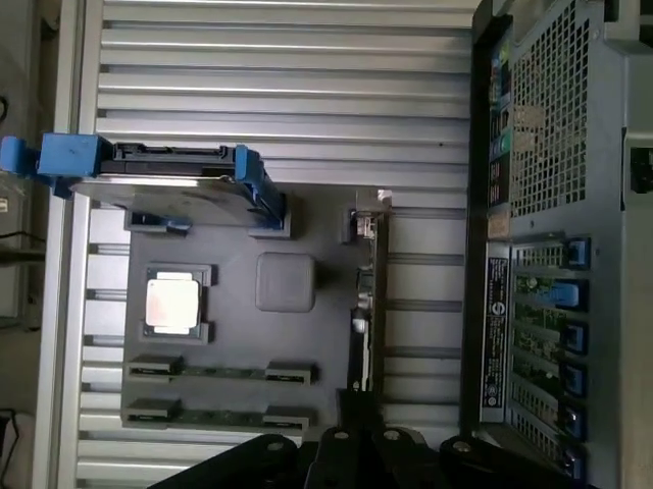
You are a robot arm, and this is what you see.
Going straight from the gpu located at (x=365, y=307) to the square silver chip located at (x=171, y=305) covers 0.16 m.
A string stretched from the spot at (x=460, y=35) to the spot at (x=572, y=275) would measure 0.25 m.
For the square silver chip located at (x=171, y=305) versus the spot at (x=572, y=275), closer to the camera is the spot at (x=572, y=275).
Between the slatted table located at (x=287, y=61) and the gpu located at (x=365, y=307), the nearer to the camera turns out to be the gpu.
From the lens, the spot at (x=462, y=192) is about 0.34 m away.
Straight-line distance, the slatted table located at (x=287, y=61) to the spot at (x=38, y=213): 1.17 m.
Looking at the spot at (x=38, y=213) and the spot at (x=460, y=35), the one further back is the spot at (x=38, y=213).
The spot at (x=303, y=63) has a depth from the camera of 0.35 m.
